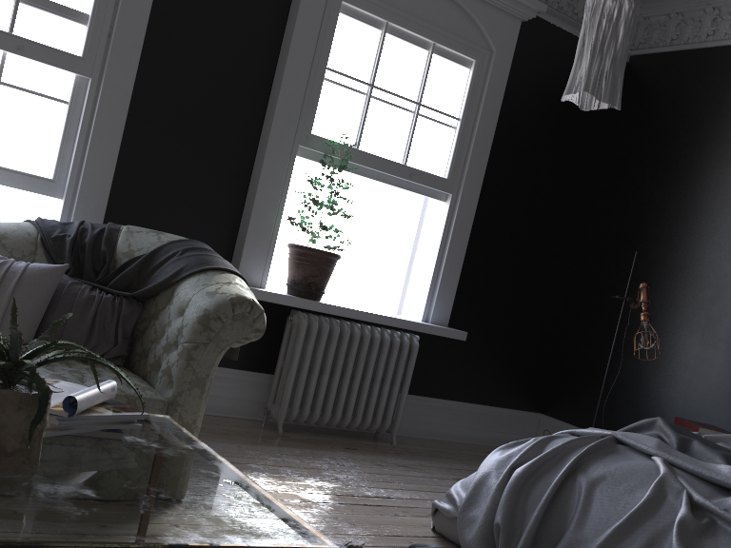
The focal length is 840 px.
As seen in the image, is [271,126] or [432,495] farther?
[271,126]

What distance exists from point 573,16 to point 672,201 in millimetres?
1692

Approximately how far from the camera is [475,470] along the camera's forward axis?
5.91 m

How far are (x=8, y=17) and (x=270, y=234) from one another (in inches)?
79.0

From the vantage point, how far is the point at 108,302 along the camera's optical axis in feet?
13.5

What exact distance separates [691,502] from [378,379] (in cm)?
294

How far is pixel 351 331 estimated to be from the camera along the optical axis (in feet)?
19.1

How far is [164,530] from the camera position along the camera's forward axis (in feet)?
5.56

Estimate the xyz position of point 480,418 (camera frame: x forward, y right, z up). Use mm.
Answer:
(7007, 951, -1199)

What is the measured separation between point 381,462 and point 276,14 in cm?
300

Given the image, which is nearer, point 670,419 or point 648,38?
point 670,419

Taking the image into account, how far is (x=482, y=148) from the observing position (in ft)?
21.3

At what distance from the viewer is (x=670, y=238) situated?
6718mm

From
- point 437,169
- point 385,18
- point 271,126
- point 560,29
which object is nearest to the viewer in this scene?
point 271,126

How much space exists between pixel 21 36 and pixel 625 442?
3791mm

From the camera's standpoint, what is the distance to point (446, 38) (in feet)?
20.3

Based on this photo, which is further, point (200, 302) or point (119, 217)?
point (119, 217)

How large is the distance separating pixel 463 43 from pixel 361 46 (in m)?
0.87

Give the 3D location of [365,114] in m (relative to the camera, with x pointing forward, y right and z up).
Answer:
(5.93, 0.00, 1.11)

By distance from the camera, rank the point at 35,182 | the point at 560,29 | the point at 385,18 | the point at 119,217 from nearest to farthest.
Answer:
the point at 35,182 < the point at 119,217 < the point at 385,18 < the point at 560,29

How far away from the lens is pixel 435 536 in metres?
4.10

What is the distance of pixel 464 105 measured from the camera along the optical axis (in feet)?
20.9

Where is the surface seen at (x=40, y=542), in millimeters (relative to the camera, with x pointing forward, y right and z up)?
(1486, -585, -483)
